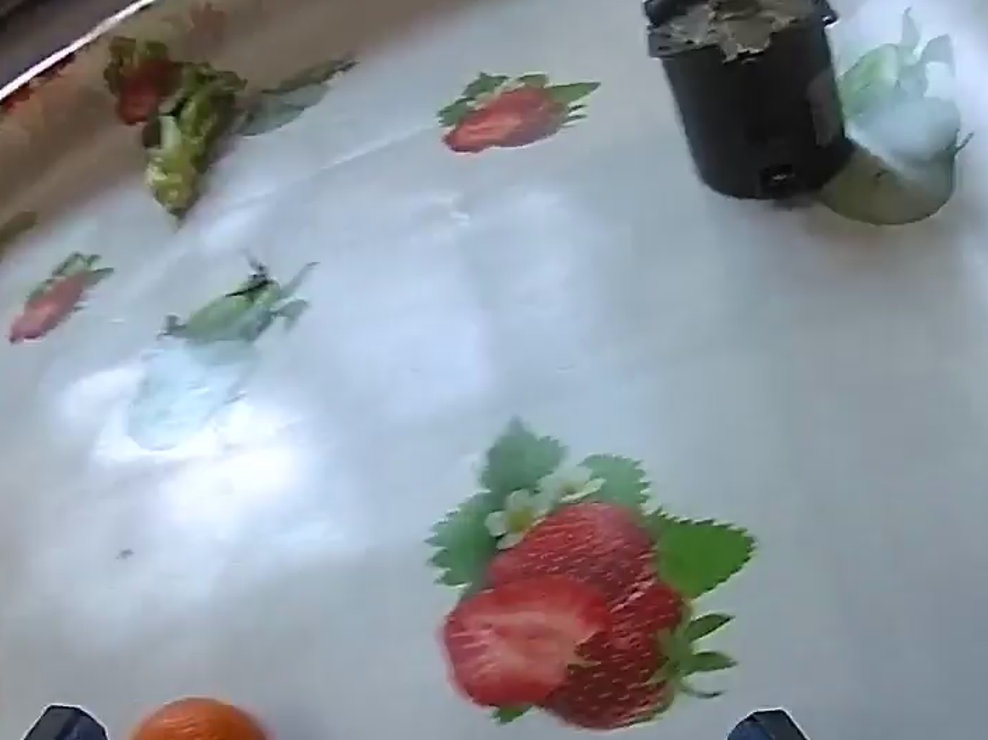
1. Horizontally in the photo, is the path from the small black canister to the small red fruit @ (516, 639) to the right or to the left?
left
2. From this view, does the small red fruit @ (516, 639) appear wider than 8.1 cm? Write 1 for yes and 0 for no.
0
3. in the photo, does the small red fruit @ (516, 639) have to go down or up to get to the small black canister?
up
